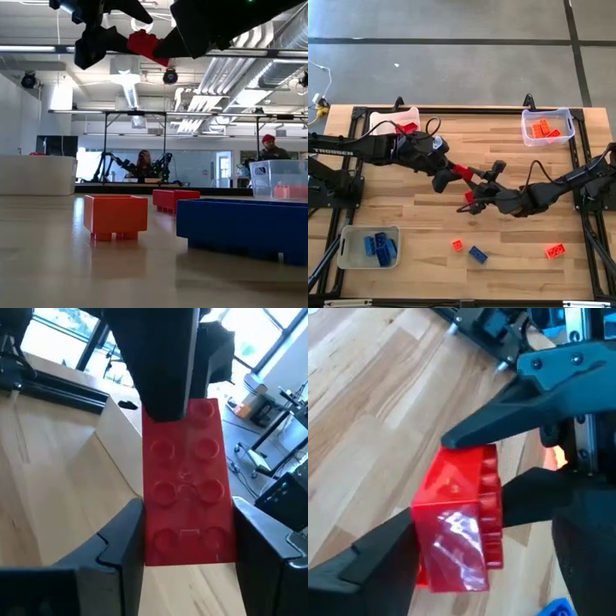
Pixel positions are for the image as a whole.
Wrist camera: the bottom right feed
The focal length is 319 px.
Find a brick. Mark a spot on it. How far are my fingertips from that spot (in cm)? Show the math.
Where the fingertips would meet: at (493, 523), depth ≈ 11.0 cm
Brick: at (459, 519), depth ≈ 9.5 cm
Ahead = object depth - fingertip depth = 9.5 - 11.0 = -1.5 cm
Right of the fingertips ≈ -1.2 cm
Down from the fingertips ≈ -0.4 cm
Total distance = sqrt(ahead^2 + right^2 + down^2) = sqrt((-1.5)^2 + (-1.2)^2 + (-0.4)^2) = 2.0 cm
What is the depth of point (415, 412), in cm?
41.6
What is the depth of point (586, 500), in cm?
15.0
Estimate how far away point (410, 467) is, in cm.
37.7
